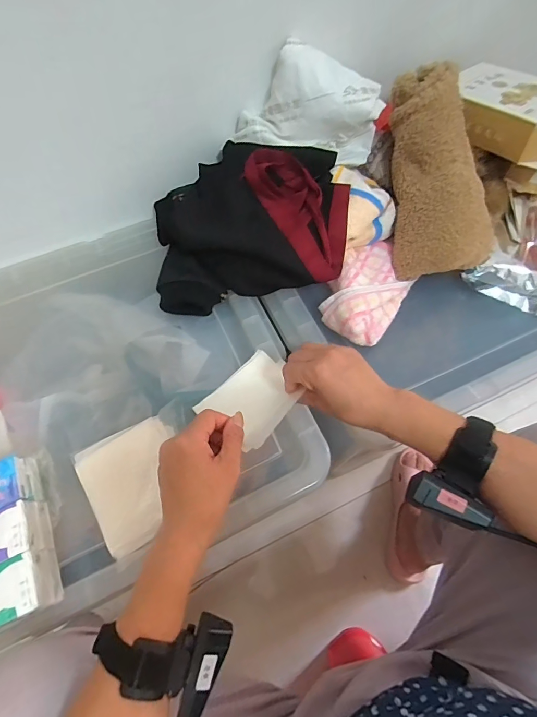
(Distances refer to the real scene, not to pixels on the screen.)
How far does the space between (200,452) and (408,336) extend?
0.589 m

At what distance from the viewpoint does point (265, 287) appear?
0.536 metres

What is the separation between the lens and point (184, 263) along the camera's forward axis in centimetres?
54.7

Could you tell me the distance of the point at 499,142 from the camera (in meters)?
0.536

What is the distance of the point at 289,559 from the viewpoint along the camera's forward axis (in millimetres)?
728

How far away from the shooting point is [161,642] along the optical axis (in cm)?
28.6

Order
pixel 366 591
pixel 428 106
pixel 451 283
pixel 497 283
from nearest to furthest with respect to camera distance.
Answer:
pixel 428 106 → pixel 497 283 → pixel 451 283 → pixel 366 591

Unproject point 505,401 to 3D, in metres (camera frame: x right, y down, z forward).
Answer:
(0.588, 0.105, 0.940)

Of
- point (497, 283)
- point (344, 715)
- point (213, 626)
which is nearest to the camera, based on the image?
point (213, 626)

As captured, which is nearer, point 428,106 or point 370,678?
point 370,678

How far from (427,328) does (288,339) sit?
341mm

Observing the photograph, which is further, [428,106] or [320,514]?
[320,514]

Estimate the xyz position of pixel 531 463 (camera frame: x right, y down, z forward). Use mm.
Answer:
(223, 89, 321)

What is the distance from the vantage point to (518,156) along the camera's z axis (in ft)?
1.720

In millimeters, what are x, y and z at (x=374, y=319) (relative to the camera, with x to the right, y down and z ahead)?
(138, -51, 496)

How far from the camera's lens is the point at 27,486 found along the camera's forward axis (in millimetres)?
415

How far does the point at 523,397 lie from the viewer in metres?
0.912

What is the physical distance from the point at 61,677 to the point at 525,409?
92.3 cm

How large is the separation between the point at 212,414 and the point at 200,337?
0.616ft

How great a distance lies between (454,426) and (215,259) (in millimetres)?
370

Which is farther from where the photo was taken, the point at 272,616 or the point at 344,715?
the point at 272,616

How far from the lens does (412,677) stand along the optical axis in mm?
378

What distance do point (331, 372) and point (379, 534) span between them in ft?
1.734
